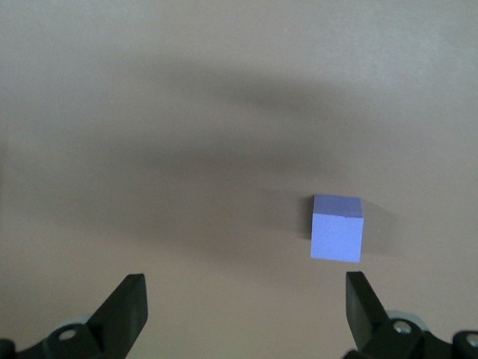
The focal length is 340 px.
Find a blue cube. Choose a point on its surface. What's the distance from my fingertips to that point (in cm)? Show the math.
Where the fingertips would meet: at (247, 276), depth ≈ 16.4 cm
Blue cube: at (336, 215), depth ≈ 40.1 cm
Forward = object depth - fingertip depth = 40.1 - 16.4 = 23.7 cm
Right of the fingertips ≈ 9.0 cm
Down from the fingertips ≈ 1.4 cm
Distance = √(forward² + right² + down²) = √(23.7² + 9.0² + 1.4²) = 25.4 cm
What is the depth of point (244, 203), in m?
0.48
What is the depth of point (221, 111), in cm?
45.6
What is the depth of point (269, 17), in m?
0.42
